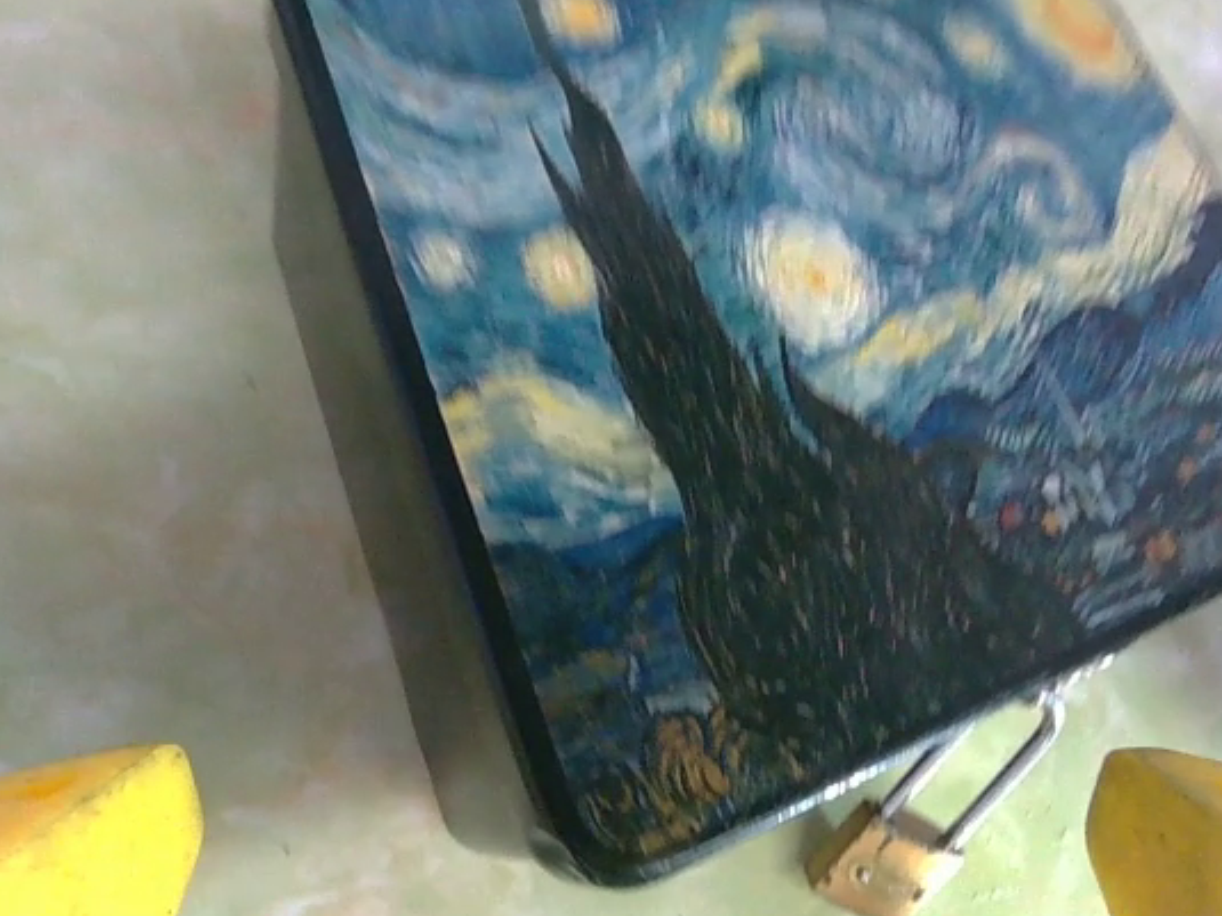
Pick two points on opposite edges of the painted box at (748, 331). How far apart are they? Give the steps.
Actual size ≈ 25.0 cm
Edges: (335, 452), (1221, 193)
Apparent size = √((1221 − 335)² + (452 − 193)²) = 923 px
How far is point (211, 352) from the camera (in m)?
0.218
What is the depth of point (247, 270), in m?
0.229
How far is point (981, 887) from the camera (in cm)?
24.5
